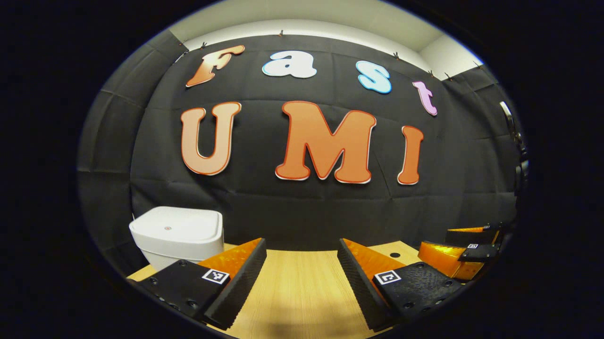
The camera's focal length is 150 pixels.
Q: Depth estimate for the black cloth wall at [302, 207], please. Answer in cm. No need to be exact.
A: The camera is 58cm from the black cloth wall at [302, 207].
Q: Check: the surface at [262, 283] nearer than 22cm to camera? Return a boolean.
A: False
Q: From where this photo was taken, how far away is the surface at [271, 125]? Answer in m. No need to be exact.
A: Close to 0.54m.
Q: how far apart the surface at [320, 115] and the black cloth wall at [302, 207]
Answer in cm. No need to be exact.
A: Somewhere around 41cm.
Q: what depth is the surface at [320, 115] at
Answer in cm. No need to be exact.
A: 53cm, roughly.
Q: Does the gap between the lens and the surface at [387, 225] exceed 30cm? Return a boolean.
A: True
